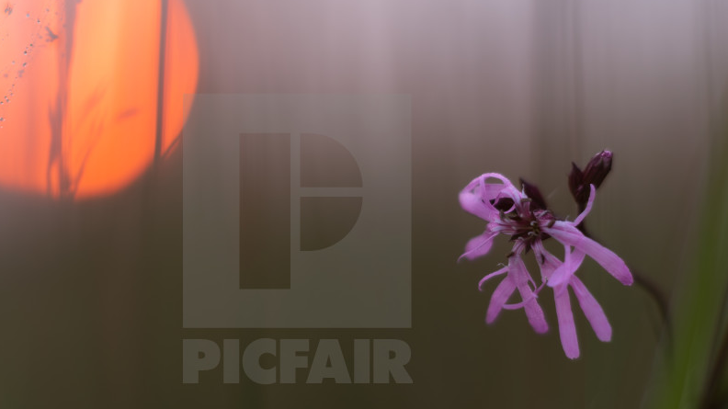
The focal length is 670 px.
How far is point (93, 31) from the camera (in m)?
0.15
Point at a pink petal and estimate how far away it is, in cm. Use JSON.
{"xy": [591, 251], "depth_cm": 9.4}
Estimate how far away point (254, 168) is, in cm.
14.7
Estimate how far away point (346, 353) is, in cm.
14.6
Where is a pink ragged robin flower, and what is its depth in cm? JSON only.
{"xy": [530, 239], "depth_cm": 10.5}
